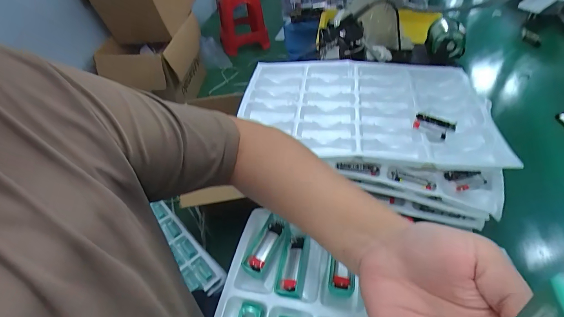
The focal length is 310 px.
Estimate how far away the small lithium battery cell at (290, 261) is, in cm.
36.1
